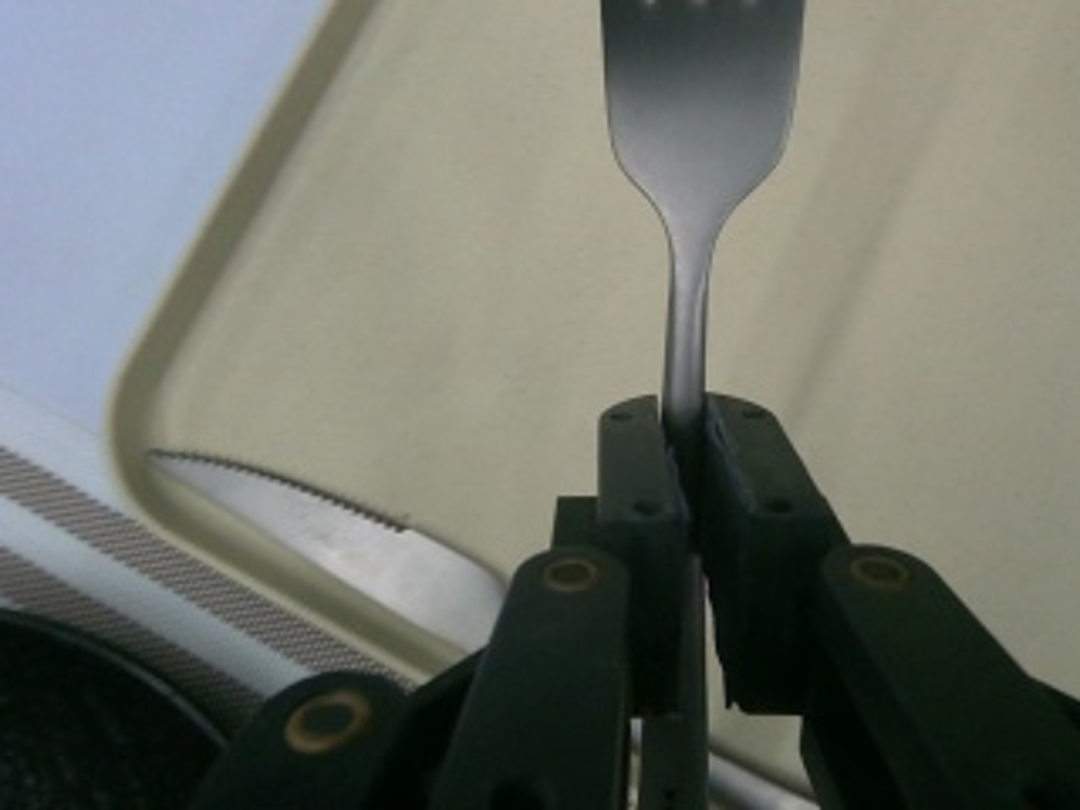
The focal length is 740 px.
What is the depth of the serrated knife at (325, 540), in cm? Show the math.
Actual span ≈ 1.7 cm
Opposite edges: (314, 563), (344, 502)
Span in the image = √((344 − 314)² + (563 − 502)²) = 68 px
Distance from the camera = focal length × actual span ÷ span in the image = 740 × 1.7 ÷ 68 = 18.5 cm
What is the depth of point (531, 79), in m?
0.203
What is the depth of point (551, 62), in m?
0.203
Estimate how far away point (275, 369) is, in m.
0.196
